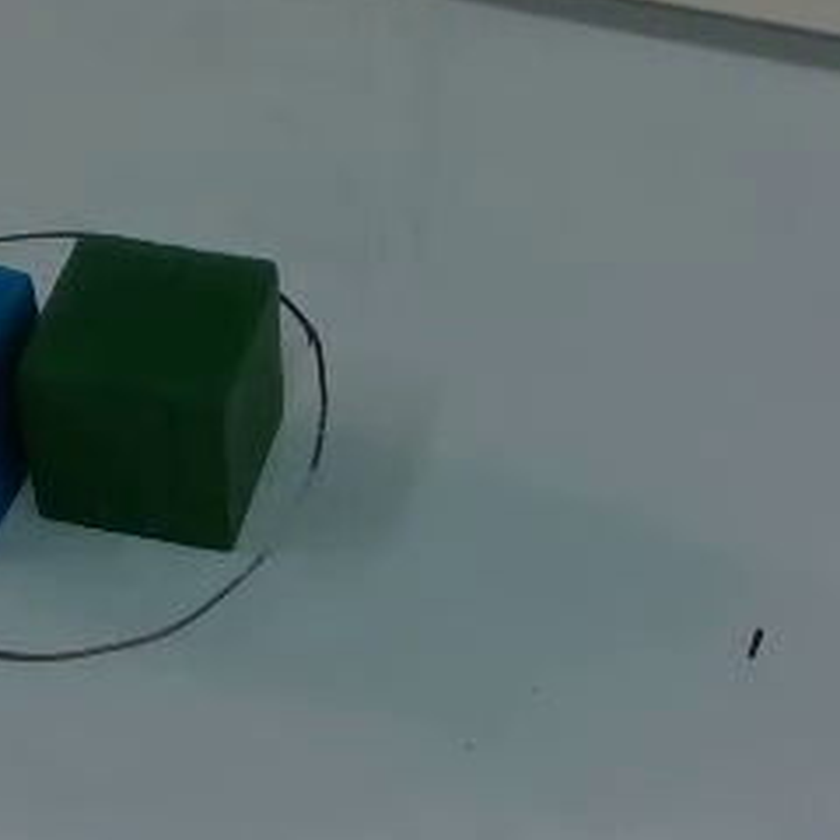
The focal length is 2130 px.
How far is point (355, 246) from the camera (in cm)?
56.9
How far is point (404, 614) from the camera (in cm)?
48.6
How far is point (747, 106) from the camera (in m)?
0.60
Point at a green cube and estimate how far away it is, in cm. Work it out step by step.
Pixel: (152, 358)
Edges: (127, 530), (173, 251)
Apparent size = sqrt((173 - 127)^2 + (530 - 251)^2) = 283 px
Real size ≈ 6.5 cm
Depth = focal length * real size / apparent size = 2130 * 6.5 / 283 = 48.9 cm
